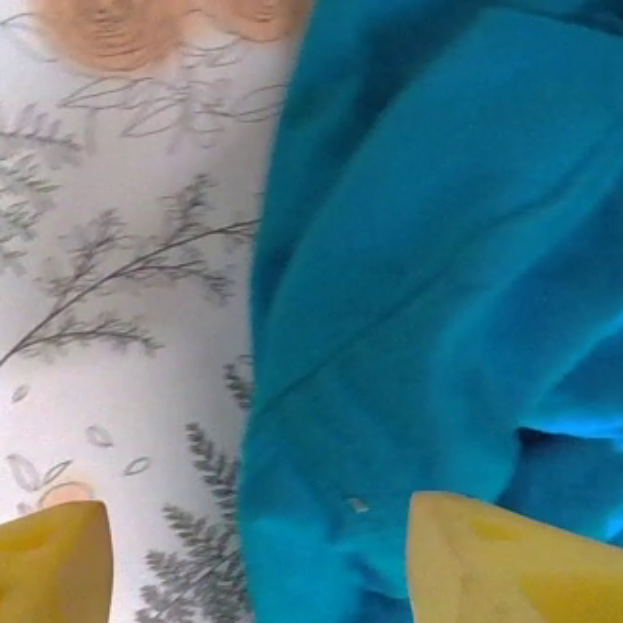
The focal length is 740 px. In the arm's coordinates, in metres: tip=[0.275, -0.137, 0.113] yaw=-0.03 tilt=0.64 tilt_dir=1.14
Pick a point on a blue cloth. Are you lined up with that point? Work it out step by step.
Blue cloth: pixel (548, 287)
Where the gripper would land, going straight down: (150, 451)
Offset right in the image ~ 0.077 m
Offset up in the image ~ 0.036 m
Image right, in the arm's axes = (cos(yaw), sin(yaw)) = (cos(-0.03), sin(-0.03)) = (1.000, -0.030)
Image up, in the arm's axes = (-sin(yaw), cos(yaw)) = (0.030, 1.000)
Move = offset right * image right + offset up * image up = 0.077 * (1.000, -0.030) + 0.036 * (0.030, 1.000) = (0.078, 0.034) m
New position = tip + move = (0.275, -0.137) + (0.078, 0.034) = (0.353, -0.103) m
Distance to move = sqrt(0.078**2 + 0.034**2) = 0.085 m
Lined up (within 0.02 m)? 0.085 >= 0.02, so no
